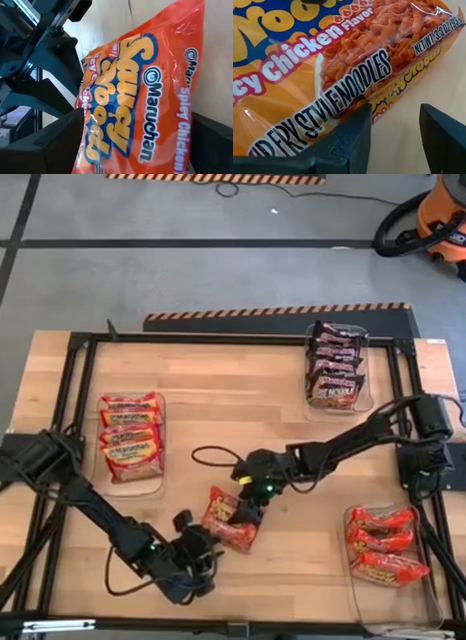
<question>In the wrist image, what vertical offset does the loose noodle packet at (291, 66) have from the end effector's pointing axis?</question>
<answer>Up by 2.7 cm</answer>
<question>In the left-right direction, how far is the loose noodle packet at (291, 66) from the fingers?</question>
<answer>Left by 4.5 cm</answer>
